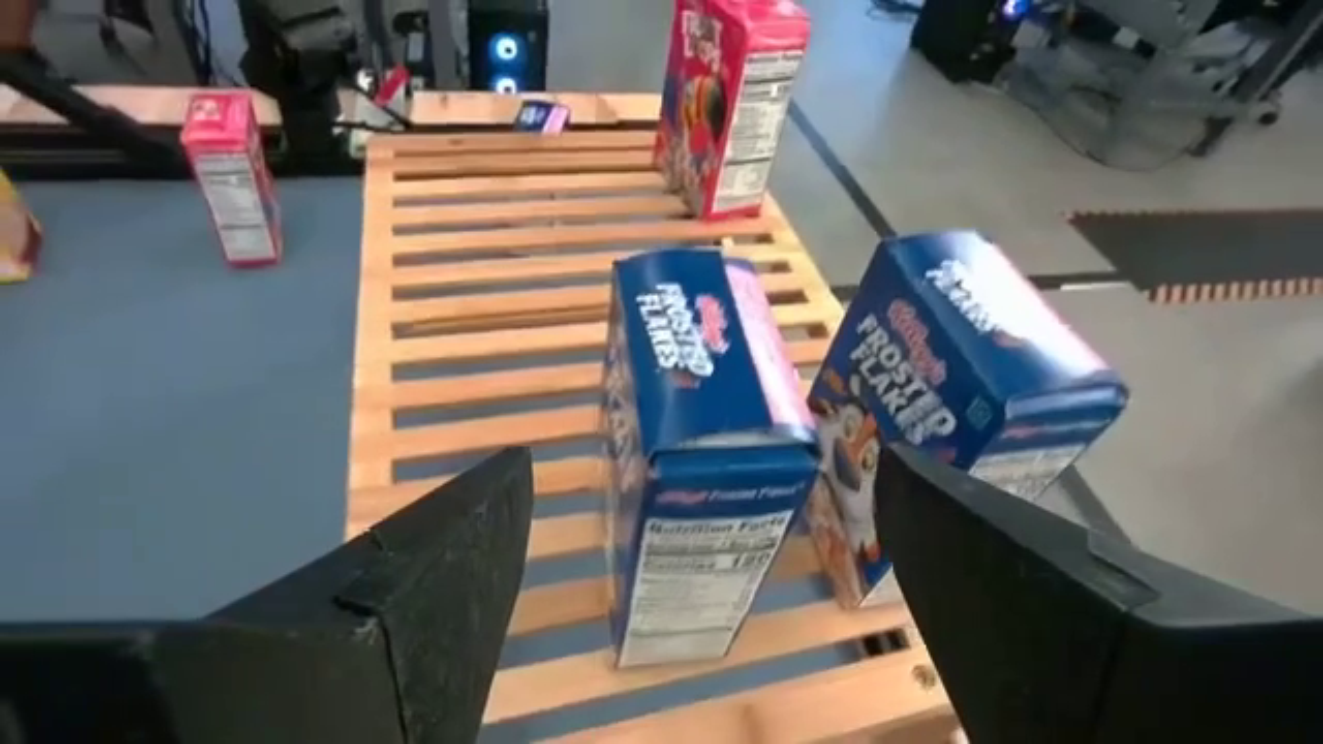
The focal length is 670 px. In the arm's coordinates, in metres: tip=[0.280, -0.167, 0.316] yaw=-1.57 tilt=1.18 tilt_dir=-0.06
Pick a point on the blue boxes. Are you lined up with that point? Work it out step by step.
Blue boxes: at (693, 447)
Where the gripper would land if lowered straight down: below the image
Gap right in the image ≈ 0.001 m
Gap up in the image ≈ 0.027 m
Image right, in the arm's axes = (cos(yaw), sin(yaw)) = (cos(-1.57), sin(-1.57)) = (0.001, -1.000)
Image up, in the arm's axes = (-sin(yaw), cos(yaw)) = (1.000, 0.001)
Move = gap right · image right + gap up · image up = 0.001 · (0.001, -1.000) + 0.027 · (1.000, 0.001) = (0.027, -0.001) m
New position = tip + move = (0.280, -0.167) + (0.027, -0.001) = (0.307, -0.168) m
Distance to move = √(0.027² + (-0.001)²) = 0.027 m
Lined up (within 0.02 m)? 0.027 ≥ 0.02, so no
